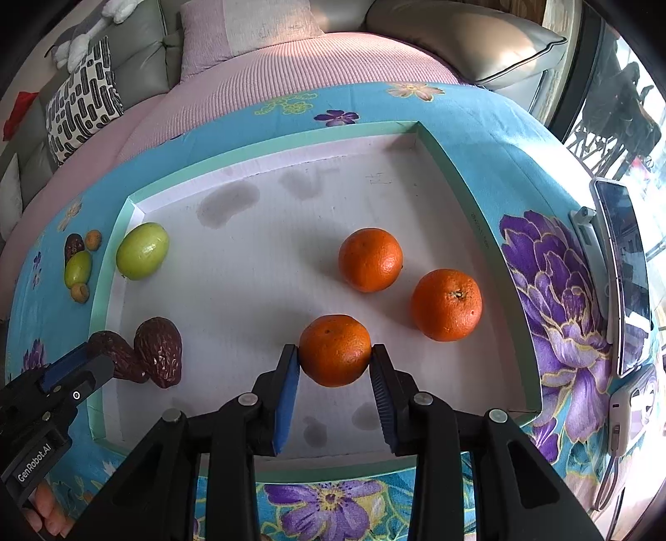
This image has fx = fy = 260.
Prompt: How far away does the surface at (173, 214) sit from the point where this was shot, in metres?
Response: About 0.203 metres from the camera.

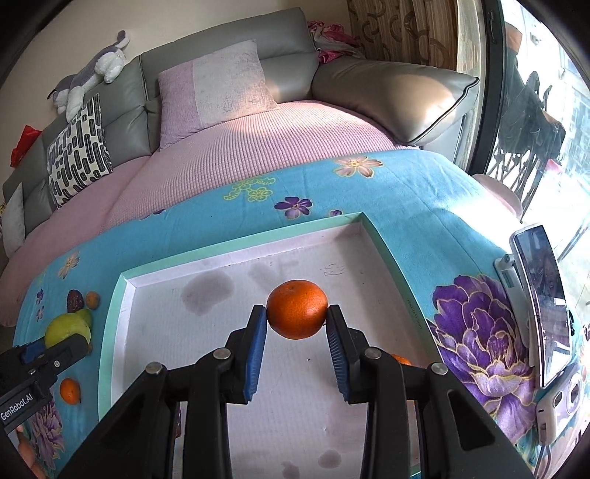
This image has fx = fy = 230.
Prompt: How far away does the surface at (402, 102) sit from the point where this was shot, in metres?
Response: About 0.379 metres from the camera.

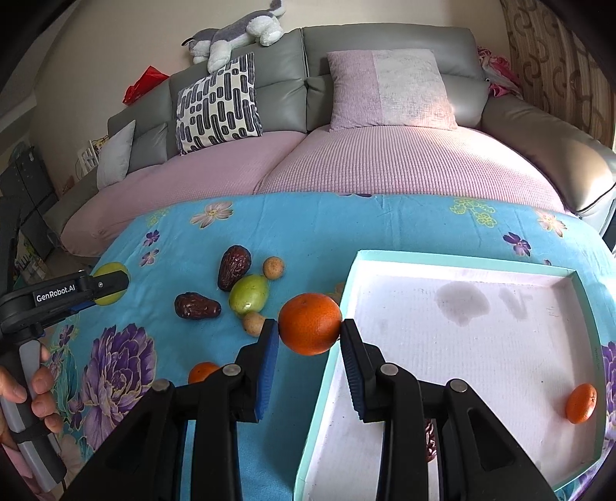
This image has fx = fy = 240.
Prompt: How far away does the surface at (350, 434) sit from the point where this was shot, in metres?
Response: About 0.141 metres from the camera.

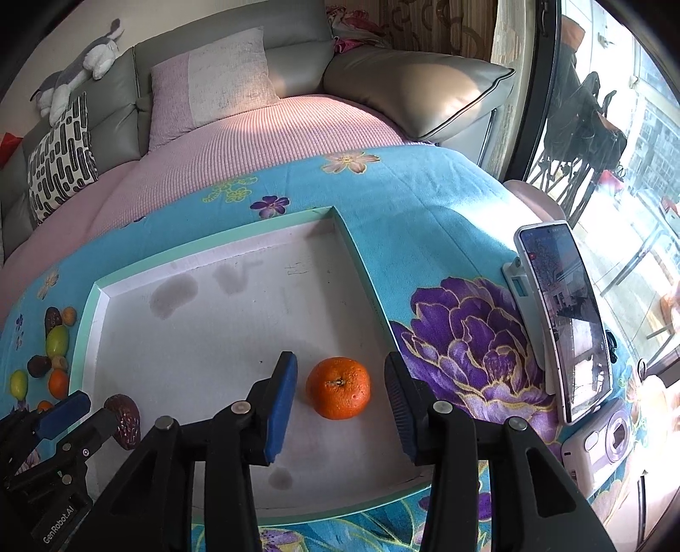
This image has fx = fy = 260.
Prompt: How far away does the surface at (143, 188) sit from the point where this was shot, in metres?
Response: About 0.380 metres from the camera.

